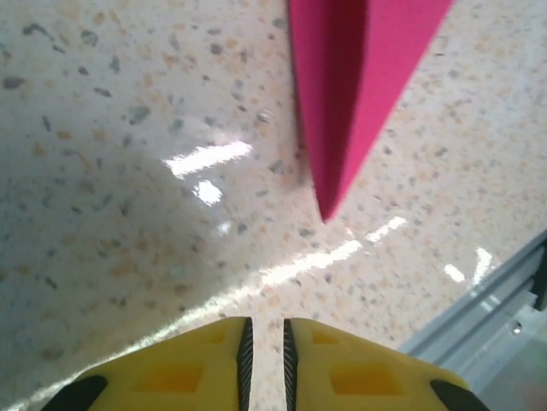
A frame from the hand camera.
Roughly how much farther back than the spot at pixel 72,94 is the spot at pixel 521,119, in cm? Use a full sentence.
The depth offset of the spot at pixel 521,119 relative to the spot at pixel 72,94 is 11.6 cm.
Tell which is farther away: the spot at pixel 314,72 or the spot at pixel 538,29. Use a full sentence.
Given the spot at pixel 314,72 and the spot at pixel 538,29, the farther one from the lens is the spot at pixel 538,29.
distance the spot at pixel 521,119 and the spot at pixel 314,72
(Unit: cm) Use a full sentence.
The direct distance between the spot at pixel 521,119 and the spot at pixel 314,72 works out to 14.1 cm.
